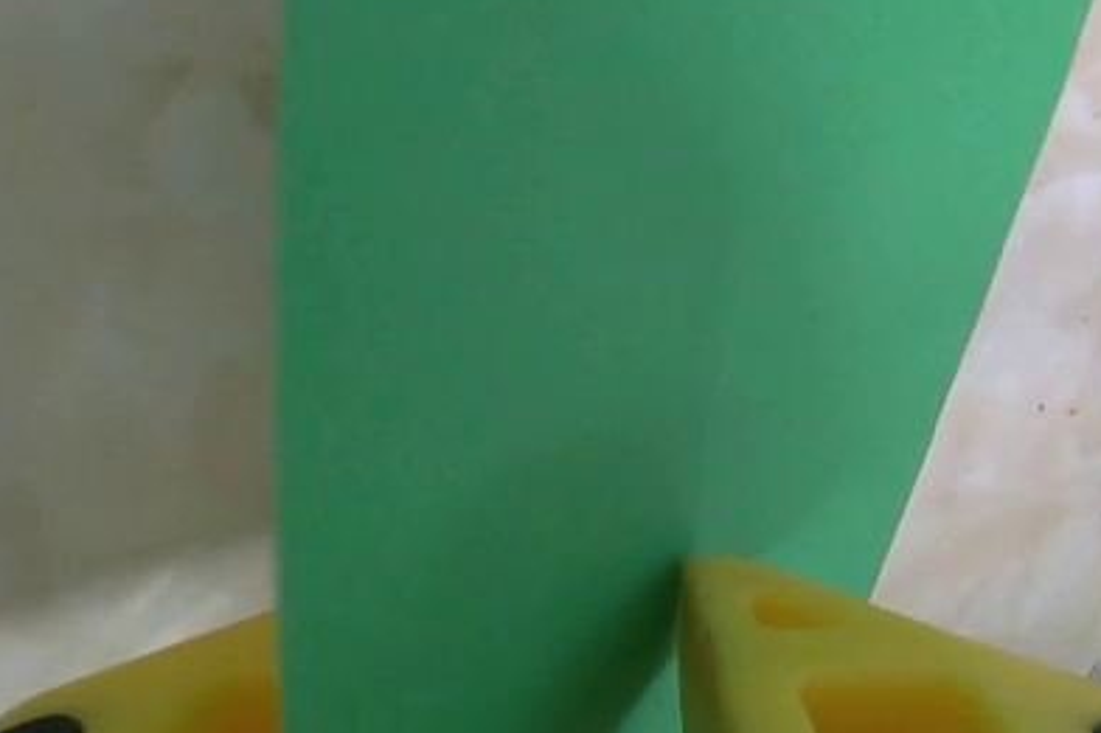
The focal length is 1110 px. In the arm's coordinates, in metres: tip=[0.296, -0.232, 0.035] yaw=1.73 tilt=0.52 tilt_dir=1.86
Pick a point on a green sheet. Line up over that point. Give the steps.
Green sheet: pixel (683, 37)
Spot straight below the gripper: (589, 606)
Error right in the image ≈ 0.016 m
Error up in the image ≈ 0.044 m
Image right, in the arm's axes = (cos(yaw), sin(yaw)) = (cos(1.73), sin(1.73)) = (-0.159, 0.987)
Image up, in the arm's axes = (-sin(yaw), cos(yaw)) = (-0.987, -0.159)
Move = error right × image right + error up × image up = 0.016 × (-0.159, 0.987) + 0.044 × (-0.987, -0.159) = (-0.046, 0.009) m
Target = tip + move = (0.296, -0.232) + (-0.046, 0.009) = (0.250, -0.223) m
Distance to move = √((-0.046)² + 0.009²) = 0.047 m
Lined up before the move (within 0.02 m)? 0.047 ≥ 0.02, so no
